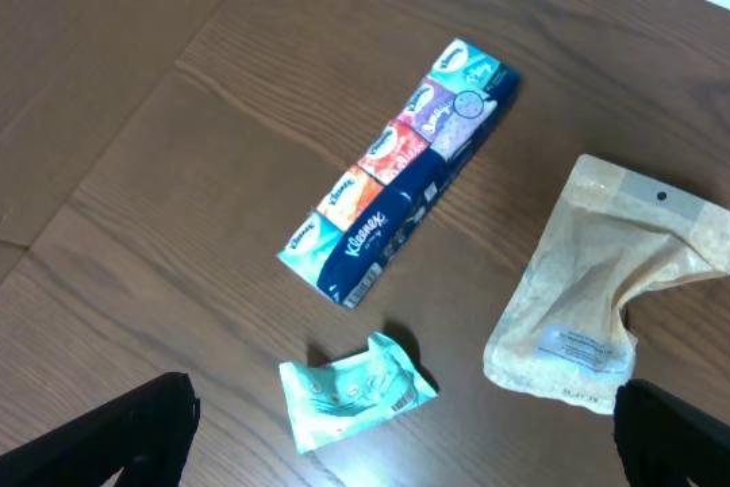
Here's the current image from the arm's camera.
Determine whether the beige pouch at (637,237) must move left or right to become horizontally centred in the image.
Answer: Left
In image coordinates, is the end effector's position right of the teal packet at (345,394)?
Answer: Yes
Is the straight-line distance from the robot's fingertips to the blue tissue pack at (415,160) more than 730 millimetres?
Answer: No
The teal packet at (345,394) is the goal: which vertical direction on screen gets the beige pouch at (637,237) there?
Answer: Down
